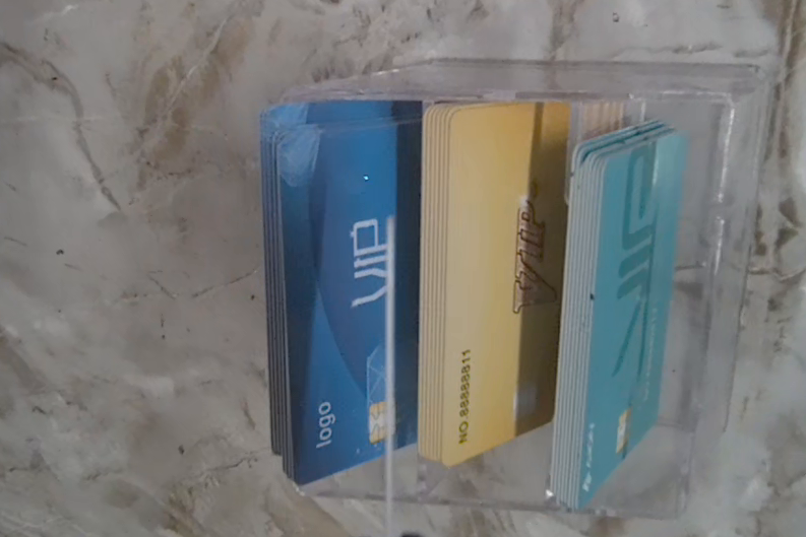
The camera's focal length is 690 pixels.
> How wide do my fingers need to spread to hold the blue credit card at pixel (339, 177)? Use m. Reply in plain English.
The real width of the blue credit card at pixel (339, 177) is roughly 0.036 m.
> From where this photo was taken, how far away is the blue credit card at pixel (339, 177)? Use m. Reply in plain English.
Measured from the camera, the blue credit card at pixel (339, 177) is 0.158 m away.
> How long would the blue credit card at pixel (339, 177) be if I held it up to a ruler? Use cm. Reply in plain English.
In real life, the blue credit card at pixel (339, 177) is about 8.9 cm long.
